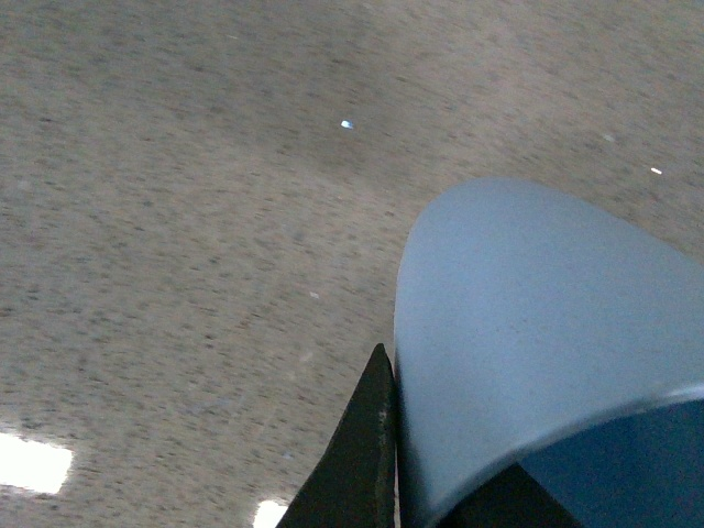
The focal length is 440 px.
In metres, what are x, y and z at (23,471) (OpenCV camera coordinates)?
(-0.161, 0.099, 0.214)

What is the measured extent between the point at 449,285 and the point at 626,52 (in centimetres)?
29.2

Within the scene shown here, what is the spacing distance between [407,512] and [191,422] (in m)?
0.188

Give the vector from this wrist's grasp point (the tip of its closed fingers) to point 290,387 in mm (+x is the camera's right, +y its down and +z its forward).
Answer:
(-41, 42, 134)

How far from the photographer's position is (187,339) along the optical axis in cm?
22.8

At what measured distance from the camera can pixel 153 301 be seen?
0.741ft

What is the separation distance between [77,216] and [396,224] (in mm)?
167

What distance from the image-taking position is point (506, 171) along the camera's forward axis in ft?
0.864

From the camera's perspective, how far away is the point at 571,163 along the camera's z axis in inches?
10.68

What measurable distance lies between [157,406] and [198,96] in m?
0.165

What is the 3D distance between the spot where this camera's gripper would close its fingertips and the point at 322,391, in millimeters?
146

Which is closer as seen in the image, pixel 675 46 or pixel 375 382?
pixel 375 382

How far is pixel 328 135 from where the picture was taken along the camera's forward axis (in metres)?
0.246

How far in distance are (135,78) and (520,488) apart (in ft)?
0.833

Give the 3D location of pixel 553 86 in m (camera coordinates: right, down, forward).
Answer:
(0.126, -0.115, 0.272)

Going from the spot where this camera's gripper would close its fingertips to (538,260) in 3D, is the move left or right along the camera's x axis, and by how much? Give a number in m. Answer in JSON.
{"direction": "right", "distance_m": 0.025}

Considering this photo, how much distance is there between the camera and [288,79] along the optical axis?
9.59 inches

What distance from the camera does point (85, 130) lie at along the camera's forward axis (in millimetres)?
224

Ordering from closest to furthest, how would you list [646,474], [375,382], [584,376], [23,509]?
[584,376] < [375,382] < [646,474] < [23,509]

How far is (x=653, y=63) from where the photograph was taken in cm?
28.5

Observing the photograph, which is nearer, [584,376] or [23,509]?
[584,376]

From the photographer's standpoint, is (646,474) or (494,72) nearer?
(646,474)

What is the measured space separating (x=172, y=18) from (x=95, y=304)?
0.157 metres

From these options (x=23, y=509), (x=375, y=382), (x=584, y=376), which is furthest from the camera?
(x=23, y=509)

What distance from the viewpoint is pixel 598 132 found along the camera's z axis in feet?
0.905

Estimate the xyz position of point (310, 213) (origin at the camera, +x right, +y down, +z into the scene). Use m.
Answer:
(-0.022, -0.031, 0.242)

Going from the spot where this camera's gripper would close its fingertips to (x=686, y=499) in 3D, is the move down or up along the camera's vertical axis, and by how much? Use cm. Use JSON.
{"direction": "down", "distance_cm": 3.3}
